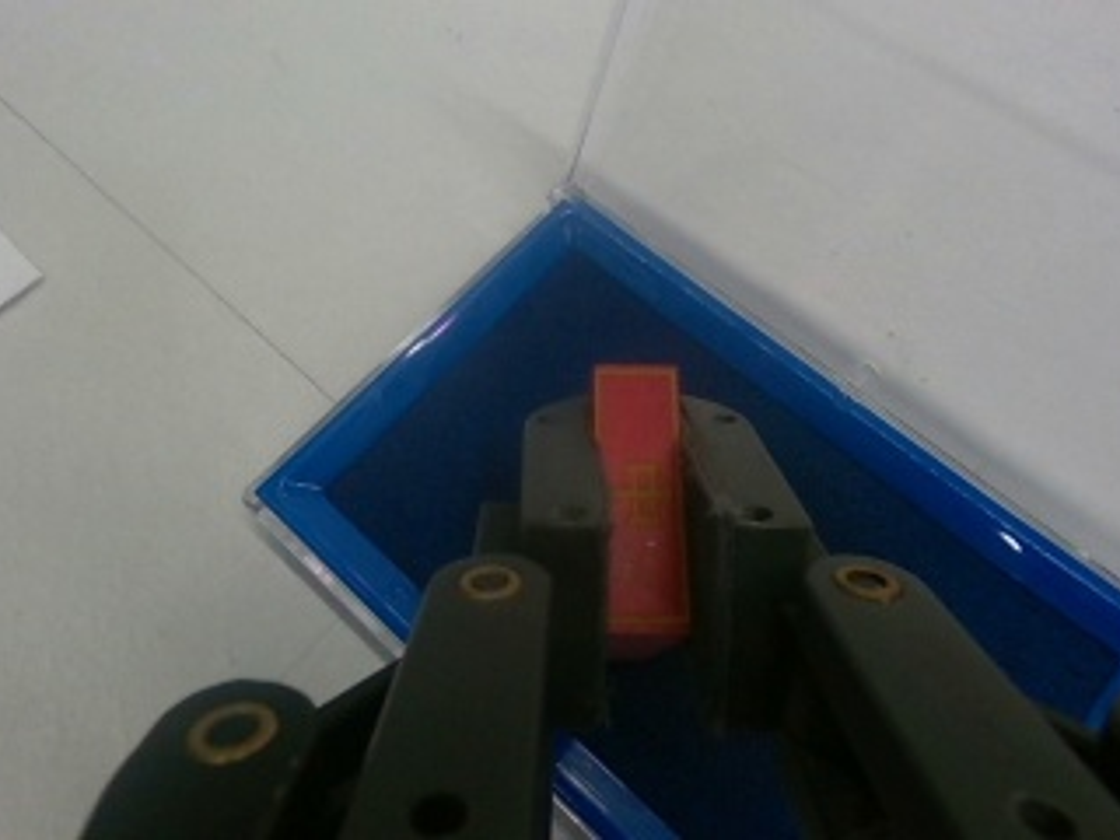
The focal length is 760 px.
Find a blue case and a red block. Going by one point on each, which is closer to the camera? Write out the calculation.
Blue case: at (400, 449), depth ≈ 13.4 cm
Red block: at (638, 502), depth ≈ 9.3 cm
Depths: 9.3 < 13.4
Closer to the camera: red block
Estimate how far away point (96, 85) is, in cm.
18.6
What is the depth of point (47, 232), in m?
0.171
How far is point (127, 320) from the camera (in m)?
0.162
